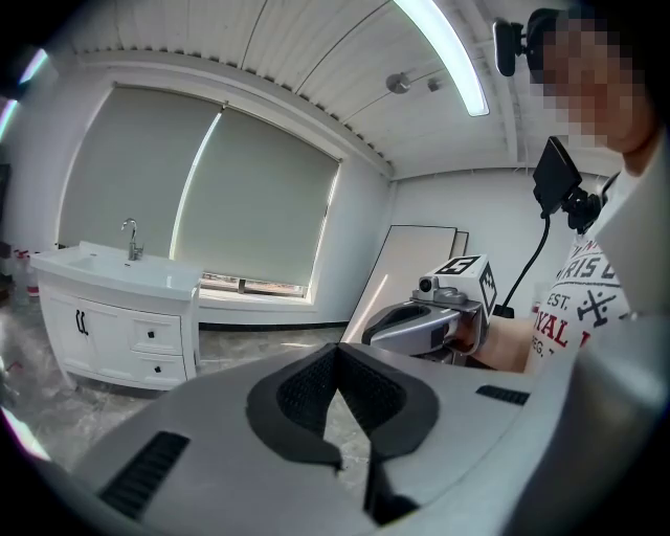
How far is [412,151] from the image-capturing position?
2061 millimetres

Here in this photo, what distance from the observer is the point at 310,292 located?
234.9cm

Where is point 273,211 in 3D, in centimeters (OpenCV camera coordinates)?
(-81.0, -73.1, 191.1)

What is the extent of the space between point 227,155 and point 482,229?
3.340 meters

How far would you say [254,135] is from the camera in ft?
5.050

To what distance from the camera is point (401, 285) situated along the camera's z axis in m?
1.819

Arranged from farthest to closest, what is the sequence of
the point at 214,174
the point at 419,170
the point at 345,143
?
the point at 419,170
the point at 345,143
the point at 214,174

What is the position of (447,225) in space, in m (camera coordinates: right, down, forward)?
(1.617, -0.620, 1.984)

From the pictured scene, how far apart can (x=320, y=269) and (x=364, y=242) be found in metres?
0.944

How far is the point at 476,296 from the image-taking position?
152 mm

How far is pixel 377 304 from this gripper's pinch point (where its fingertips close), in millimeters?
1929

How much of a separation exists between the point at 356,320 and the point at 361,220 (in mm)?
1594

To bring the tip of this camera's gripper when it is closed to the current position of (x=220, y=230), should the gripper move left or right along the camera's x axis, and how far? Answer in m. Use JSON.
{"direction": "left", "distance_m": 1.361}

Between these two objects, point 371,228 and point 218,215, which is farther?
point 371,228

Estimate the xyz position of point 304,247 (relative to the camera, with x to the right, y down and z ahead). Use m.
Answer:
(-0.464, -0.299, 2.248)

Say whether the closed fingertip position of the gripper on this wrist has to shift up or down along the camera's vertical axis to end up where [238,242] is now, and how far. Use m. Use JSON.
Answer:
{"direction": "up", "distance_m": 0.367}

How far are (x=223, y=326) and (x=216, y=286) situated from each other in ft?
1.759

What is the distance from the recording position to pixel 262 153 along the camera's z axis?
1654 millimetres

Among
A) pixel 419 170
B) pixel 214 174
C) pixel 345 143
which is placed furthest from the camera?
pixel 419 170

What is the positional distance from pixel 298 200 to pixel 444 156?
2.370m

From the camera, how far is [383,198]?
2.766 m

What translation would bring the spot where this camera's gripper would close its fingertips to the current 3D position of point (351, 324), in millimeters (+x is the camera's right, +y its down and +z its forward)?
(193, 698, 1940)

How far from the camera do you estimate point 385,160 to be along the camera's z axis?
2.508 metres

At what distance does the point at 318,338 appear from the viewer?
2090mm

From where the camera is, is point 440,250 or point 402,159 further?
point 402,159

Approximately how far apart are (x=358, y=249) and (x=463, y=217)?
1673 mm
